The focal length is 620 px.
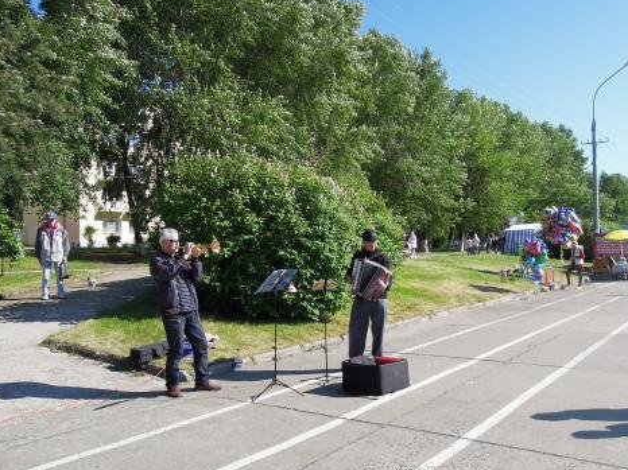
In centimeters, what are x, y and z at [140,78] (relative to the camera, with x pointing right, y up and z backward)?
(-713, 645, -2572)

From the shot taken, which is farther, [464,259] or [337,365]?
[464,259]

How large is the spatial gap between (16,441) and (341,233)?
750 centimetres

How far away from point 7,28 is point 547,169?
212ft

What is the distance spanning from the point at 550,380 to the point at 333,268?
5.04m

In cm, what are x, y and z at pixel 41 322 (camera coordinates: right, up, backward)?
(-486, -156, -1115)

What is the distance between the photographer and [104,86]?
23.0 metres

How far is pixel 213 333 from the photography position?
10.7 m

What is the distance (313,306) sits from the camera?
12077 mm

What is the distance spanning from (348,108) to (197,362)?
78.1 ft

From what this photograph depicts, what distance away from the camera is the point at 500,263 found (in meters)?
33.6

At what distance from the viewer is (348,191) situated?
48.0ft

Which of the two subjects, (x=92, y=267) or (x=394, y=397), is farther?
(x=92, y=267)

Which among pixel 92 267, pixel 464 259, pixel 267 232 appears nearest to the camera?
pixel 267 232

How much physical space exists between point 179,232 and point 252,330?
2418 mm

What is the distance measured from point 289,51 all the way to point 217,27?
3.27 metres

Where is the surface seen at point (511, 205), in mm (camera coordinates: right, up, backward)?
(17770, 2670, -54994)

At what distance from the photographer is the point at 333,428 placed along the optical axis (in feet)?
20.0

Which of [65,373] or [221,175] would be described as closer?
[65,373]

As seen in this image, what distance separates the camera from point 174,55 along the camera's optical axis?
25037 mm

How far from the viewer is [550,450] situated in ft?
17.3

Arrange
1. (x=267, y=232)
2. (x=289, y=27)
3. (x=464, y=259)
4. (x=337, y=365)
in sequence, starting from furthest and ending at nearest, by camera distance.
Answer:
(x=464, y=259)
(x=289, y=27)
(x=267, y=232)
(x=337, y=365)

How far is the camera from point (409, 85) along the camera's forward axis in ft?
131
